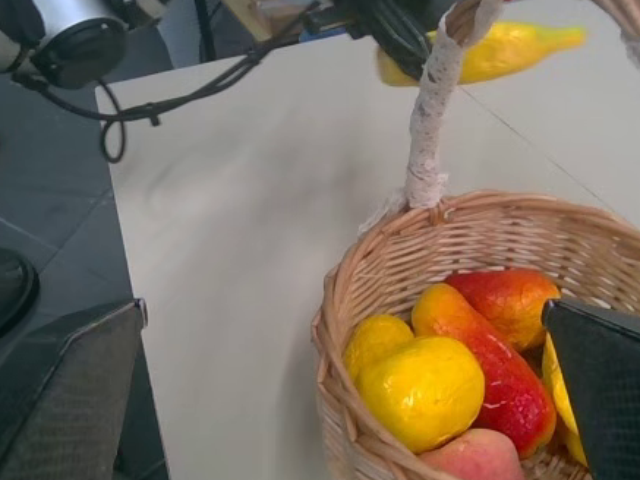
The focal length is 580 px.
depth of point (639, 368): 2.9 inches
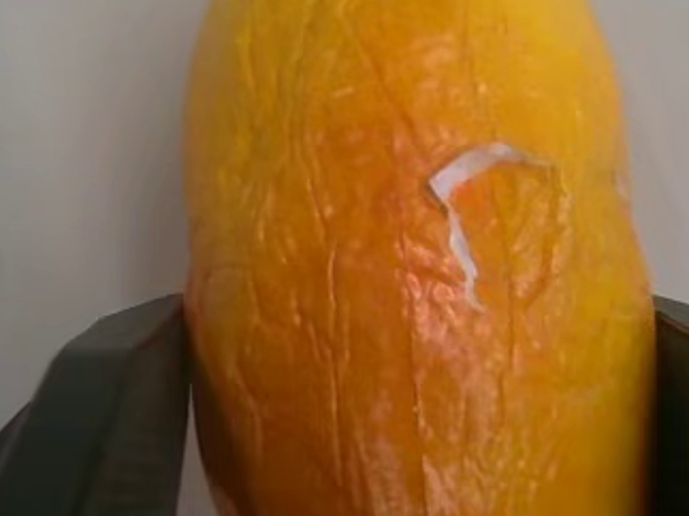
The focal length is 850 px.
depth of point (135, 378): 2.8 inches
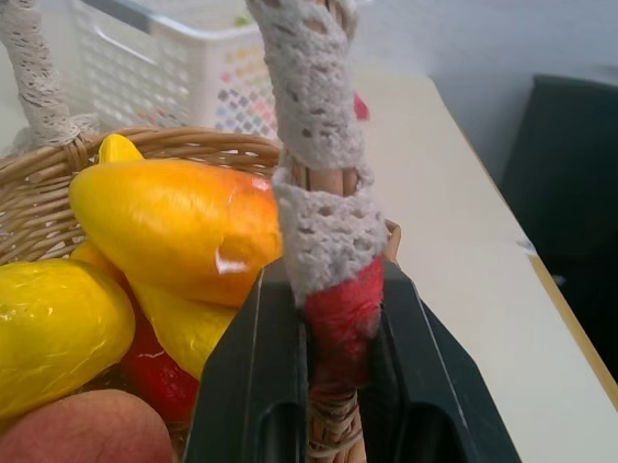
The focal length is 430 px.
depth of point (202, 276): 5.7 inches
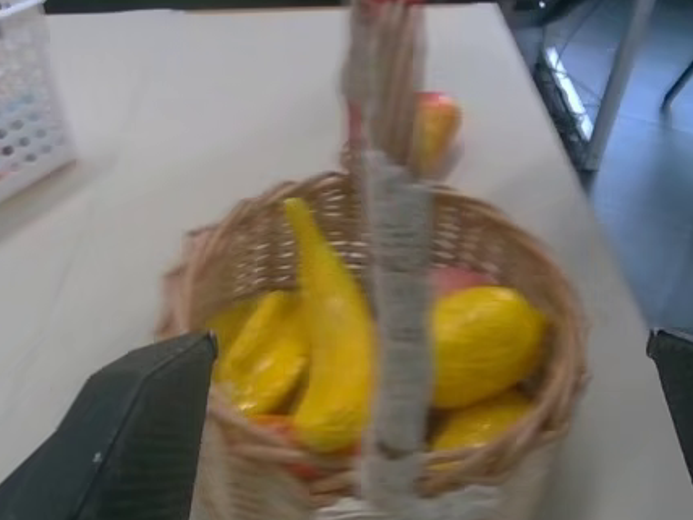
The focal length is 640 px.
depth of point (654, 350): 3.9 inches
